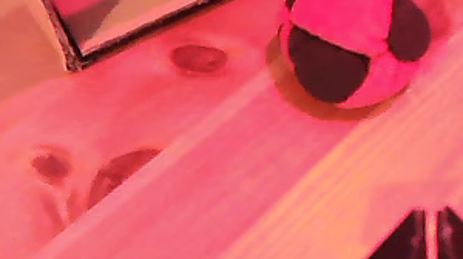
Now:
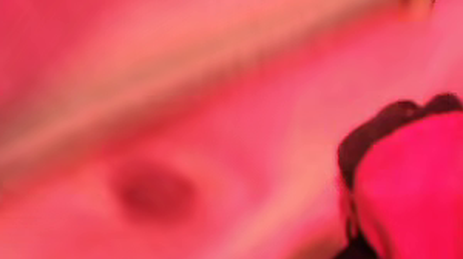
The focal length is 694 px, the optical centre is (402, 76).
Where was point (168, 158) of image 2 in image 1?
[207, 38]
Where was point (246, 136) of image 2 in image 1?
[257, 24]
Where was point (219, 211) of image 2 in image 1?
[244, 69]
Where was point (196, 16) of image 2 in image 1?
out of view
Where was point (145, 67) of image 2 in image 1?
out of view
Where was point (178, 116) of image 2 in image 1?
[210, 13]
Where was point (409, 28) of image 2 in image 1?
out of view
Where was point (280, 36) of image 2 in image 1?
out of view
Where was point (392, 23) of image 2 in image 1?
out of view
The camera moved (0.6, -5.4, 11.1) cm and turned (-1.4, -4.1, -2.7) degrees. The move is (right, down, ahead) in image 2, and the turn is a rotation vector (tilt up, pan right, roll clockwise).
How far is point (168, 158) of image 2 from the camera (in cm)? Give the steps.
Same point in image 1: (207, 38)
Lens distortion: small
Corrected for the turn = (207, 38) rotated by (1.4, 4.1, 2.7) degrees = (262, 14)
Disparity in y = 14 − 158 = -144 px
Pixels from centre = 14 − 76 = -62 px
Depth = (focal length × move down − pixels from centre × move ahead) ÷ disparity = (694 × (-5.4) − (-62) × 11.1) ÷ (-144) = (-3747.6 − (-688.2)) ÷ (-144) = -3059.4 ÷ (-144) = 21.2 cm
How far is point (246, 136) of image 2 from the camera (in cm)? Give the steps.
Same point in image 1: (257, 24)
Lens distortion: small
Corrected for the turn = (257, 24) rotated by (1.4, 4.1, 2.7) degrees = (311, 2)
Disparity in y = 2 − 136 = -134 px
Pixels from centre = 2 − 76 = -74 px
Depth = (focal length × move down − pixels from centre × move ahead) ÷ disparity = (694 × (-5.4) − (-74) × 11.1) ÷ (-134) = (-3747.6 − (-821.4)) ÷ (-134) = -2926.2 ÷ (-134) = 21.8 cm
